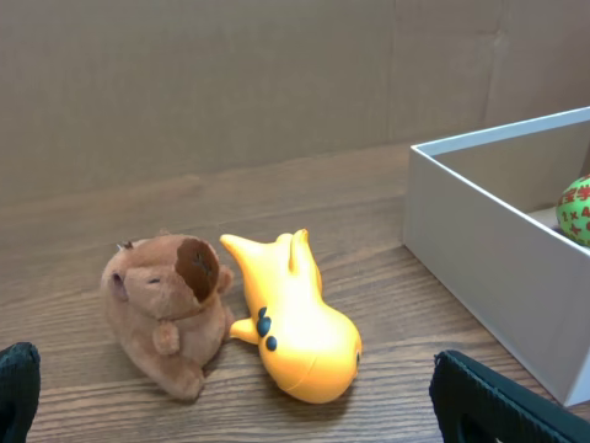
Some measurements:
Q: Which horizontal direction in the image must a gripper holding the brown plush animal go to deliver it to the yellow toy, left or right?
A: right
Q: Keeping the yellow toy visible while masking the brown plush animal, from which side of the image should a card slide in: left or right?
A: left
